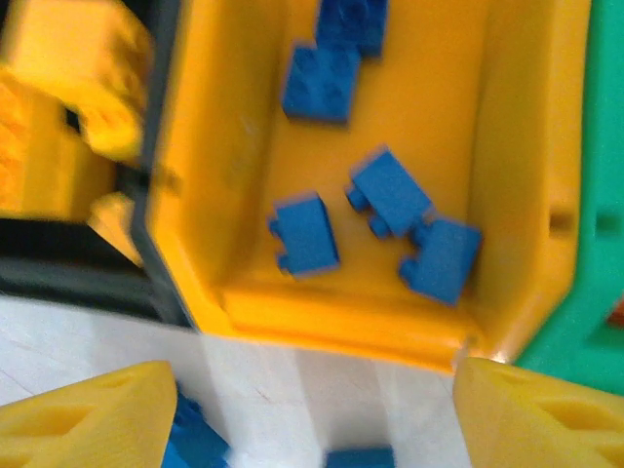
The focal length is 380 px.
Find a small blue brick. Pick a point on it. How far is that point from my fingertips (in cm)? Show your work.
Where the fingertips would meet: pixel (313, 379), depth ≈ 9.3 cm
Small blue brick: pixel (436, 273), depth ≈ 14.7 cm
Forward = object depth - fingertip depth = 14.7 - 9.3 = 5.4 cm
Right of the fingertips ≈ 4.8 cm
Down from the fingertips ≈ -2.0 cm
Distance = √(forward² + right² + down²) = √(5.4² + 4.8² + (-2.0)²) = 7.5 cm
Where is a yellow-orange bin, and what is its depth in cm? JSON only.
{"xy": [471, 95], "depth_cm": 18.0}
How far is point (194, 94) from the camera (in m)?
0.121
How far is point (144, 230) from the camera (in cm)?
12.1
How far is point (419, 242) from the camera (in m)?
0.153
